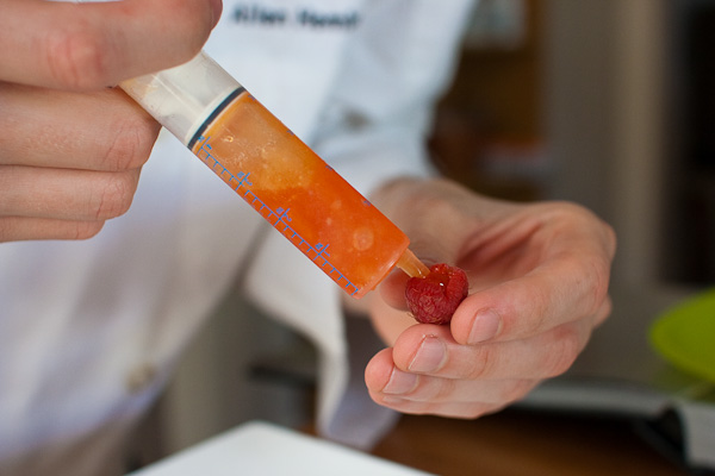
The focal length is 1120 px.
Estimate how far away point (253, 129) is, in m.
0.350
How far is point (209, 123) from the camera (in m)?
0.347
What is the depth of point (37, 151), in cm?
34.6
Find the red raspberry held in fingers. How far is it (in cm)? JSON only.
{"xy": [436, 294], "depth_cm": 36.0}
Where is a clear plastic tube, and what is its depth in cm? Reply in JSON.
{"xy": [275, 174], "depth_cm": 35.2}
